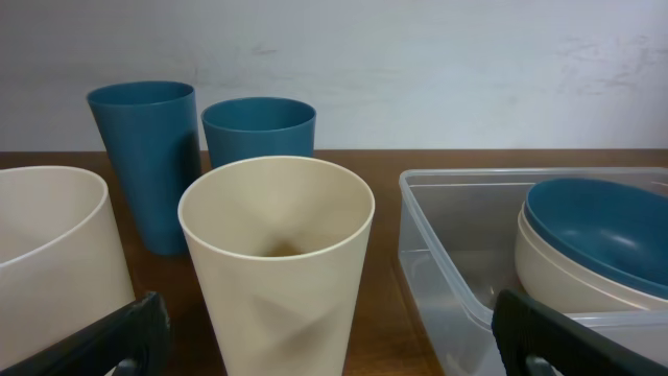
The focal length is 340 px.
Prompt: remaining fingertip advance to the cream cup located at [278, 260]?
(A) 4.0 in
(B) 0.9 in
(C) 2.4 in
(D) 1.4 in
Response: D

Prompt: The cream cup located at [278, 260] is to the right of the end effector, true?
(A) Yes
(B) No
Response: B

